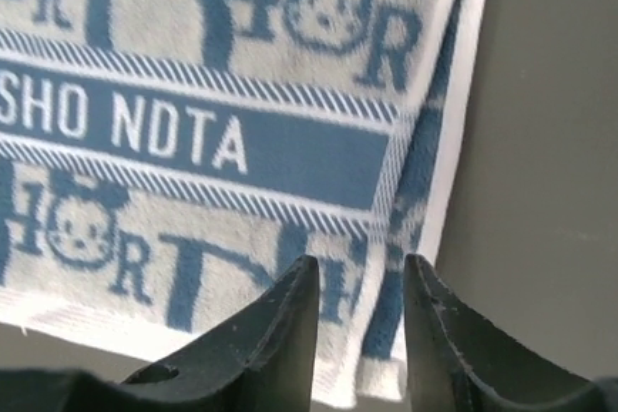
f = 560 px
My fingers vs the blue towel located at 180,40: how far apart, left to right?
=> left: 5.4 cm
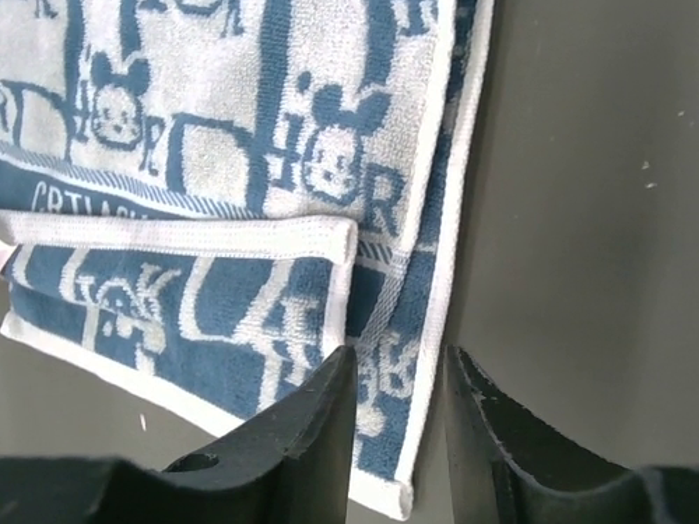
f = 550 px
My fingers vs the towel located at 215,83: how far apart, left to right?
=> left: 6.7 cm
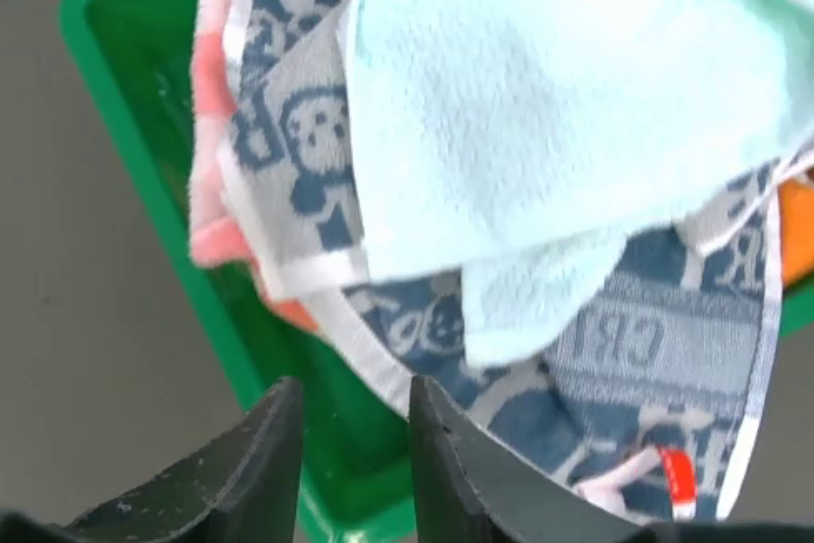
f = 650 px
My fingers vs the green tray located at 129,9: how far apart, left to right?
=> left: 9.5 cm
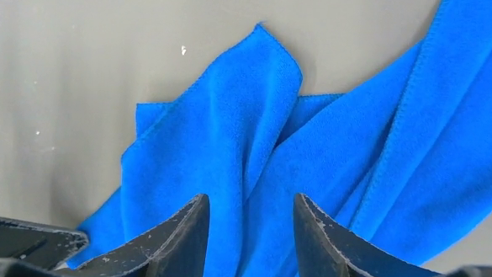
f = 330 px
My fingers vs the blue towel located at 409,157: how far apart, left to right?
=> right: 10.5 cm
